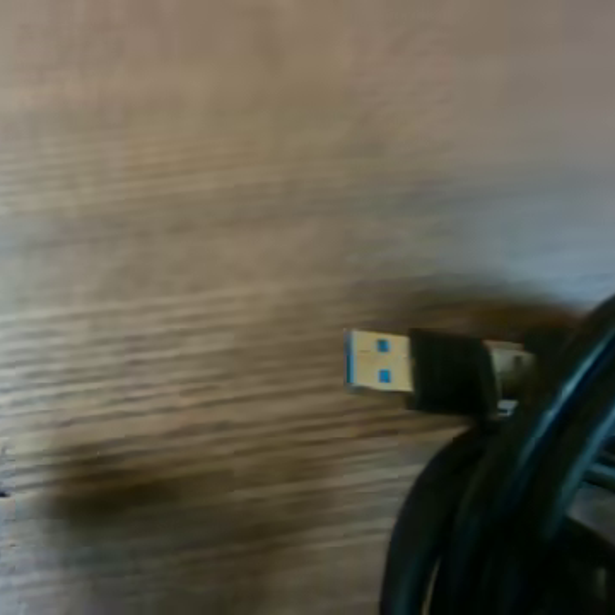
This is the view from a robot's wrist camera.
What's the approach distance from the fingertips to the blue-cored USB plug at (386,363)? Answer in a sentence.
Along where the gripper points, the separation between its tips and the blue-cored USB plug at (386,363) is 32 millimeters.
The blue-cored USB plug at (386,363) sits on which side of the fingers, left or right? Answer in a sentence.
Measured against the claw, the blue-cored USB plug at (386,363) lies right.
